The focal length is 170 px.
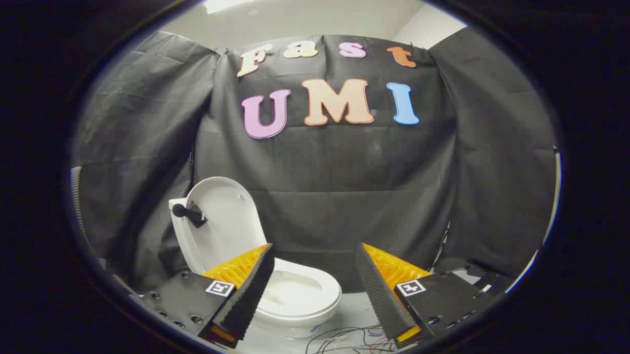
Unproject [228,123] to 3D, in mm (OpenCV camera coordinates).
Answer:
(-514, -369, 850)

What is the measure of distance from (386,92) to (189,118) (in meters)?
1.15

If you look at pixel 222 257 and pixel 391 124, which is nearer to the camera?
pixel 222 257

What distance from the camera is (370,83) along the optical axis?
73.5cm

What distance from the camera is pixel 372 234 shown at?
0.80 meters

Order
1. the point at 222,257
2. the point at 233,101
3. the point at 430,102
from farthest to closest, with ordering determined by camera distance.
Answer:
the point at 233,101, the point at 430,102, the point at 222,257

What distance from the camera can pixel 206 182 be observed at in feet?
1.63

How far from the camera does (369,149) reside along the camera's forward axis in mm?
777

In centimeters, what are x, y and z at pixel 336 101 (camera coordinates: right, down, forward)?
(10.5, -43.8, 75.7)

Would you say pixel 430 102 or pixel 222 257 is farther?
pixel 430 102

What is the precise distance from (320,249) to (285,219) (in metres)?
0.27

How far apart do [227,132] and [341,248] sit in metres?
0.99

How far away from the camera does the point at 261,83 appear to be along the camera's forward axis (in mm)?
808

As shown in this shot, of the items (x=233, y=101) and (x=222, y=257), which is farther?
(x=233, y=101)

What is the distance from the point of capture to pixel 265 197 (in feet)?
2.81

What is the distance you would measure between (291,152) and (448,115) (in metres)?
0.96

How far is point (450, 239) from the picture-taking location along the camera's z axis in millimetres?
703

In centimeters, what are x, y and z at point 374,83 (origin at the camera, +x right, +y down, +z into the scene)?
(31.9, -58.7, 73.1)

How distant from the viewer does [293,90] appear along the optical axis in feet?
2.58

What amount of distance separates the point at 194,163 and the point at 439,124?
4.861 ft

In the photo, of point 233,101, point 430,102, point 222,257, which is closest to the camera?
point 222,257

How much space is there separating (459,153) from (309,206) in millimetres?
933

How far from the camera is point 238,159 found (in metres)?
0.86
